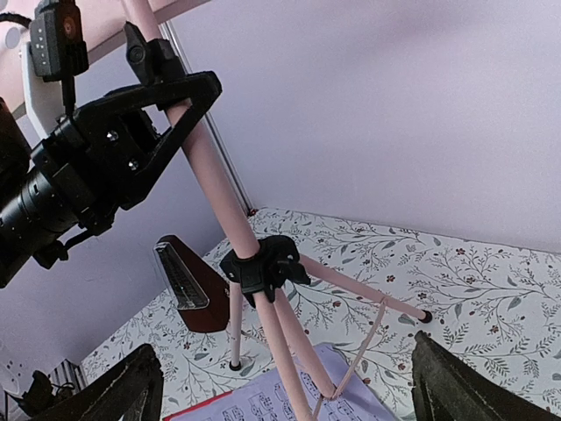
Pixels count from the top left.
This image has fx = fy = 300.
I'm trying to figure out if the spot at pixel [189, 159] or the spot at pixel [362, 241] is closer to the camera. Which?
spot at pixel [189, 159]
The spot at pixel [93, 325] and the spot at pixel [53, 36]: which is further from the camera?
spot at pixel [93, 325]
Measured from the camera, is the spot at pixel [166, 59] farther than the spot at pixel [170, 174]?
No.
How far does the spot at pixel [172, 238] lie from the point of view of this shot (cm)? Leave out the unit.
50.5
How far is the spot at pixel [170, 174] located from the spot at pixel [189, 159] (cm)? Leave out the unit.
67.5
